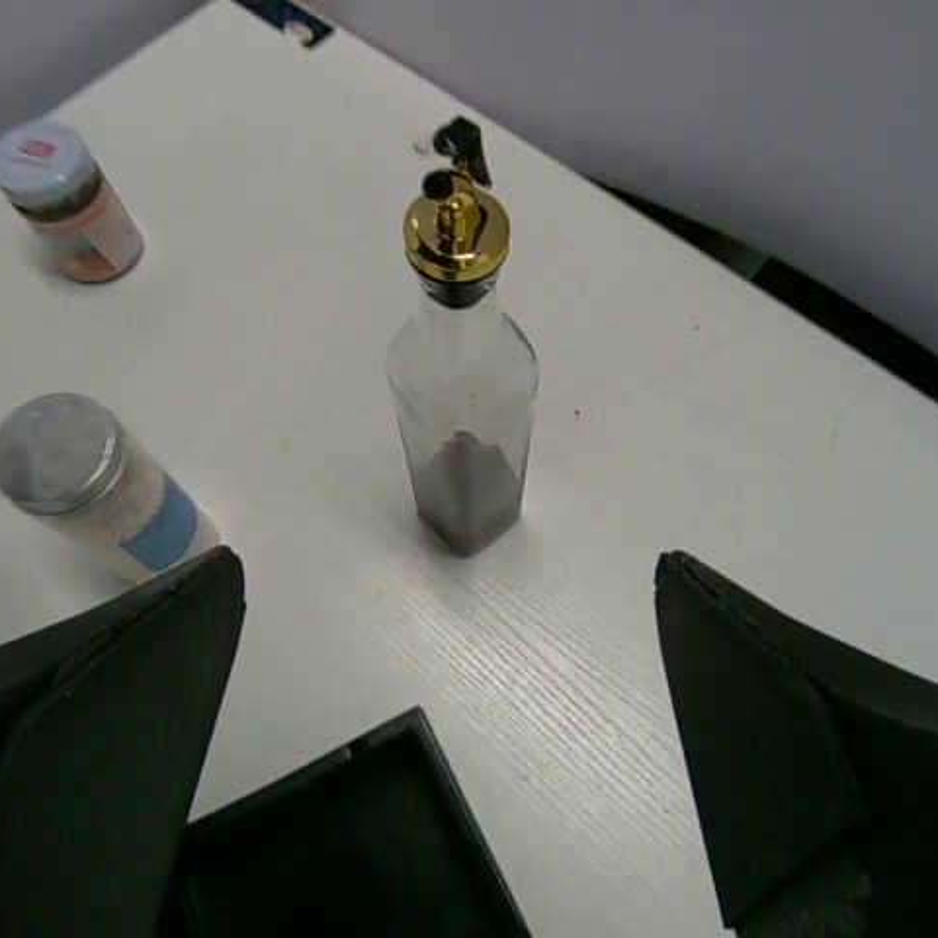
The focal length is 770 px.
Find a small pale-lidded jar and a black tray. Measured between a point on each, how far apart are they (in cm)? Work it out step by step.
Small pale-lidded jar: at (71, 468), depth ≈ 34.0 cm
Black tray: at (360, 845), depth ≈ 41.5 cm
Offset across the image ≈ 23.6 cm
Depth offset = 41.5 - 34.0 = 7.5 cm
Distance = sqrt(offset across the image^2 + depth offset^2) = sqrt(23.6^2 + 7.5^2) = 24.8 cm
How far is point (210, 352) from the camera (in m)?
0.54
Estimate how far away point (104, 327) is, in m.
0.55
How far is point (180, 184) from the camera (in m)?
0.60
